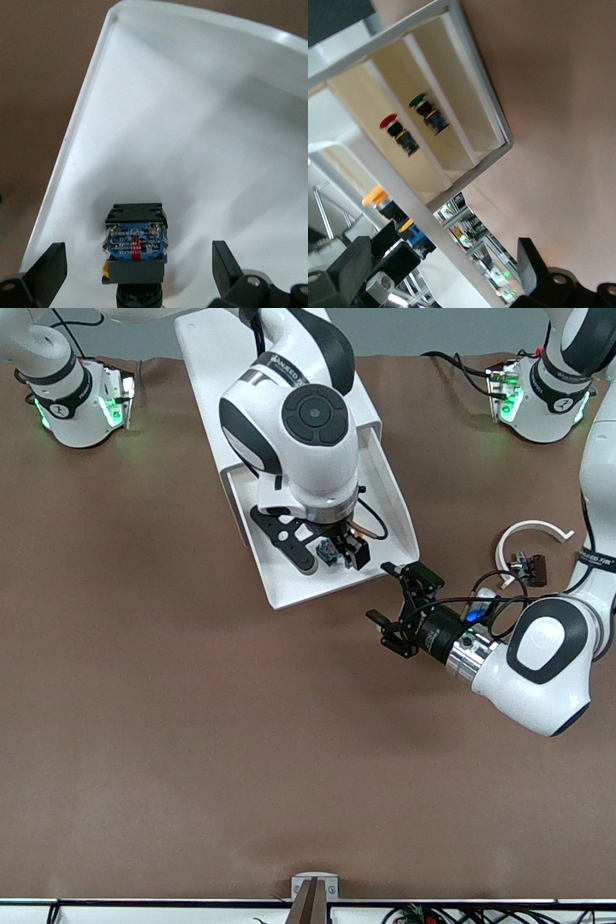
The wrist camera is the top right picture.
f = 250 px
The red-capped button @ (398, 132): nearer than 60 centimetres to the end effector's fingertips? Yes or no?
yes
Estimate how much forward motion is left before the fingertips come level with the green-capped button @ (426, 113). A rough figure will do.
0.31 metres
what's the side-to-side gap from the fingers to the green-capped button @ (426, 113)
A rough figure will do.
left by 0.05 metres
